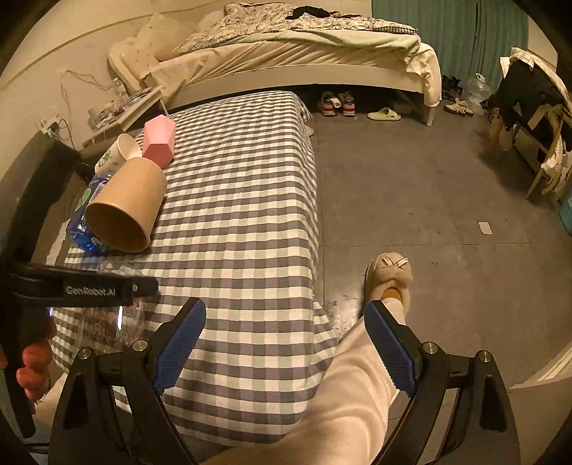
How far does the camera sit from the bed @ 286,53, in mm? 902mm
Depth estimate for the spot at pixel 389,153, please. Answer in mm. 1008mm
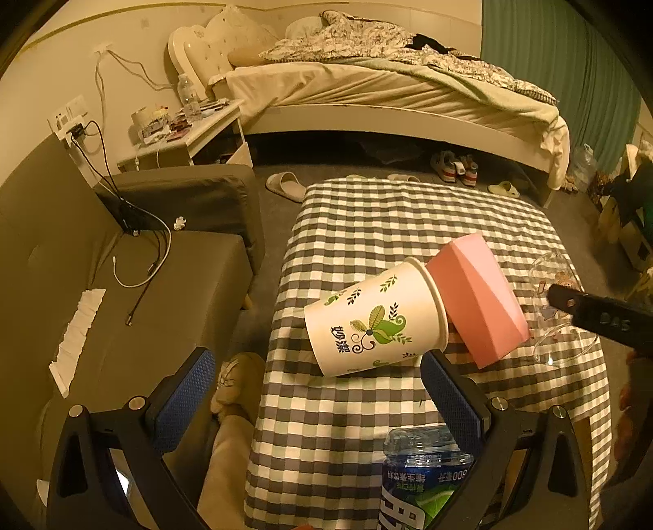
How far does the camera sit from the pink box @ 477,301, in mm? 149mm
Depth estimate for the checked tablecloth @ 367,416, please. Answer in mm. 156mm
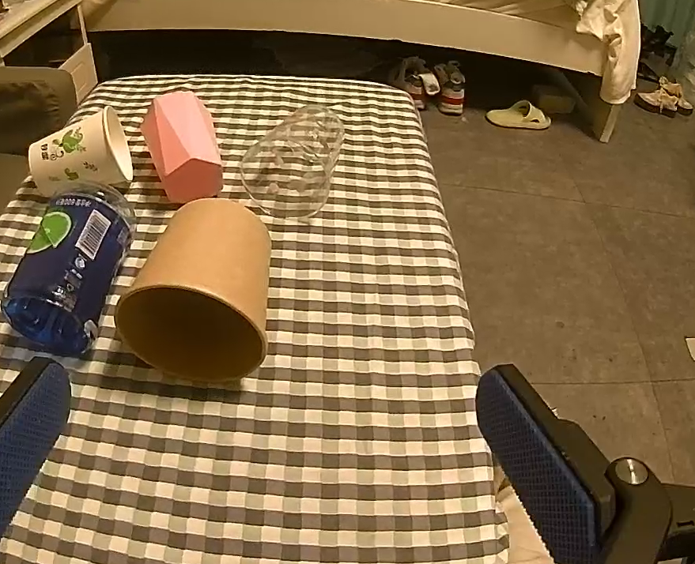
How far does the camera sit from the brown paper cup @ 198,287, in mm? 231mm
Depth estimate for the spot at pixel 322,541, please. Answer in mm. 231mm
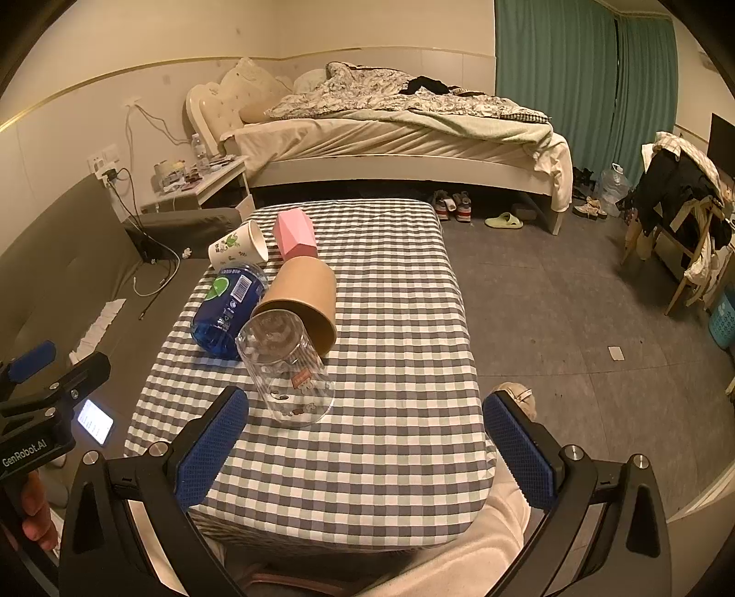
How far does the camera sit from the table @ 395,441, in mm? 228mm
Depth estimate for the bed @ 395,138, please. Answer in mm. 1186mm
